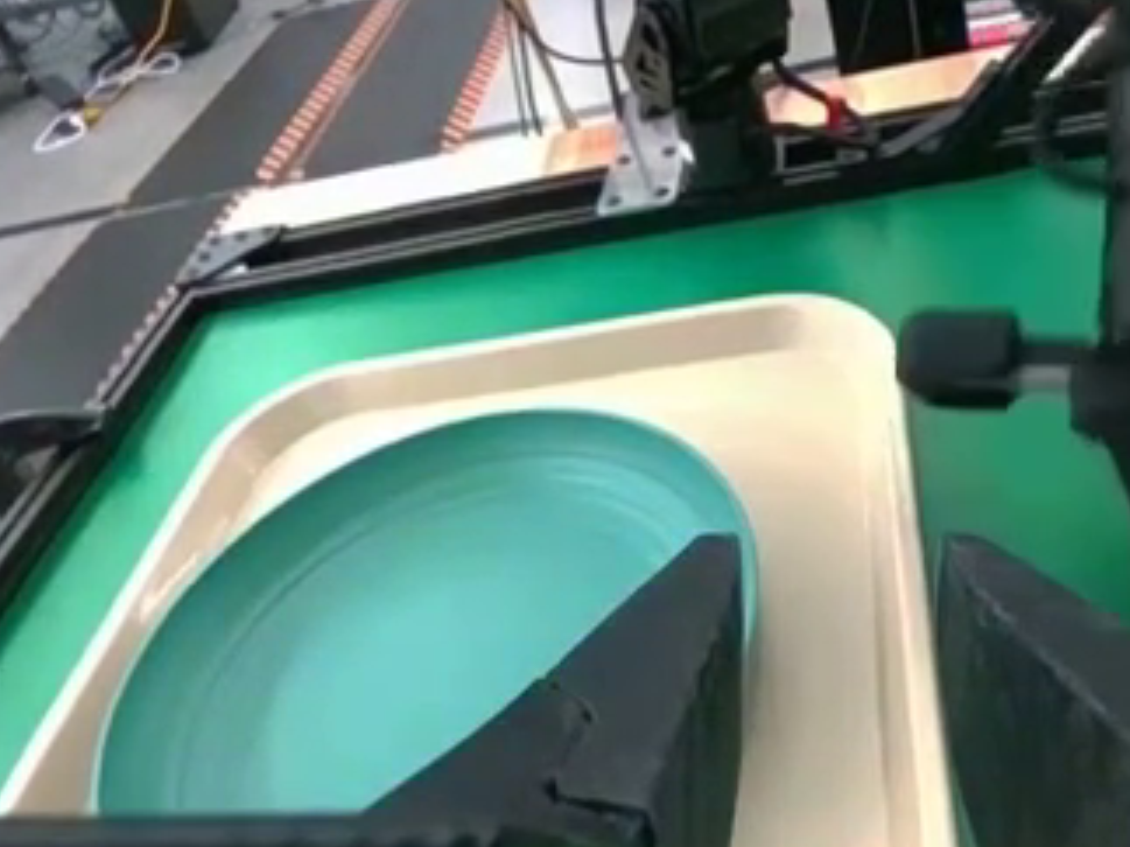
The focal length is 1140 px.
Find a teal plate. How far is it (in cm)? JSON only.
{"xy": [404, 596], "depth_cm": 49.6}
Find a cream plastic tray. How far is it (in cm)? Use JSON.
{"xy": [753, 376], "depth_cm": 59.0}
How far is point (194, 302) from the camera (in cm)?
76.0
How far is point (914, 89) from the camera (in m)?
0.788
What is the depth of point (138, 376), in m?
0.699
